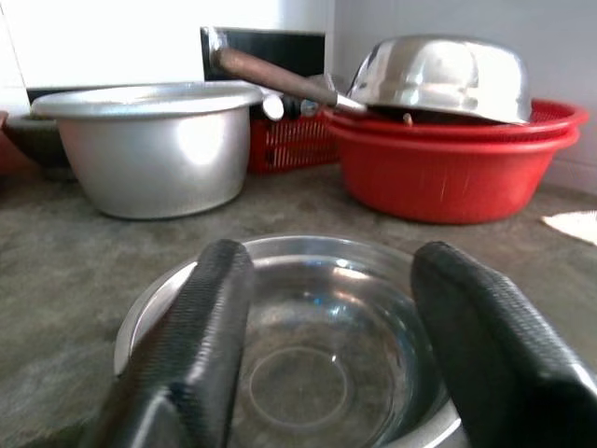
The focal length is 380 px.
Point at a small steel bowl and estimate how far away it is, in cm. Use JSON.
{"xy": [457, 75], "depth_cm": 35.9}
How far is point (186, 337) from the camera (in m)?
0.061
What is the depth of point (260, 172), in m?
0.557
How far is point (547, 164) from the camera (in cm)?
37.4
